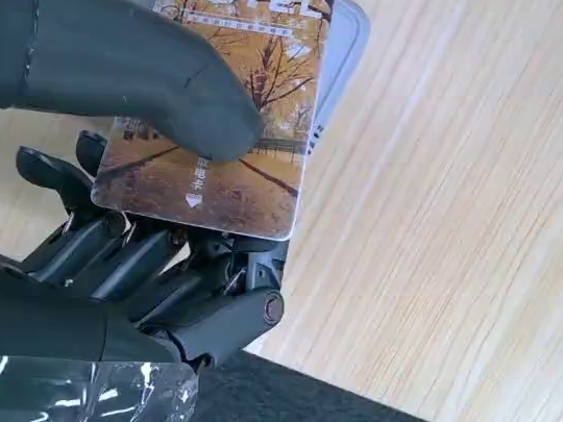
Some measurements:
Question: Check whether the distance from the camera to pixel (408,164) is below 100 millimeters.
A: Yes
B: No
Answer: B

Question: Check whether the distance from the camera to pixel (458,367) is below 200 millimeters.
A: Yes
B: No
Answer: B

Question: Check whether the distance from the camera to pixel (296,319) is below 100 millimeters.
A: Yes
B: No
Answer: B

Question: Check whether the distance from the camera to pixel (309,99) is below 300 millimeters.
A: Yes
B: No
Answer: A

Question: Check whether the distance from the camera to pixel (541,206) is below 100 millimeters.
A: No
B: Yes
Answer: A

Question: Check whether the distance from the camera to pixel (430,346) is below 500 millimeters.
A: No
B: Yes
Answer: B

Question: camera to pixel (521,53) distance pls
A: 460 millimeters
B: 235 millimeters
Answer: B

Question: Please estimate how far pixel (296,319) lies from pixel (458,367).
A: 187 millimeters
B: 67 millimeters
C: 112 millimeters
D: 40 millimeters
Answer: C

